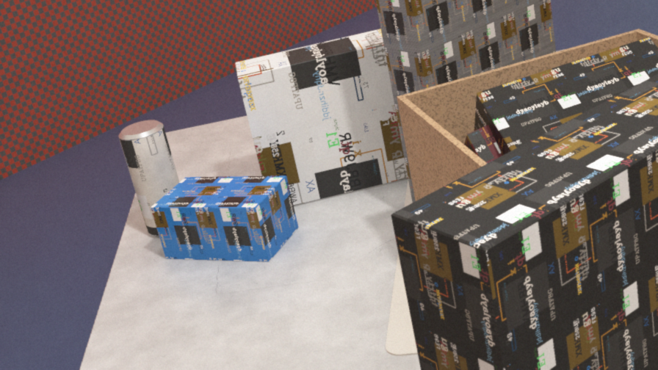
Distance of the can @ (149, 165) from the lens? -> Approximately 1.123 m.
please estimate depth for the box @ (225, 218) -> Approximately 1.047 m.
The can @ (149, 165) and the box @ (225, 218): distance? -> Approximately 0.136 m.
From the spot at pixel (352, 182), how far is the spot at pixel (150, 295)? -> Approximately 0.282 m.
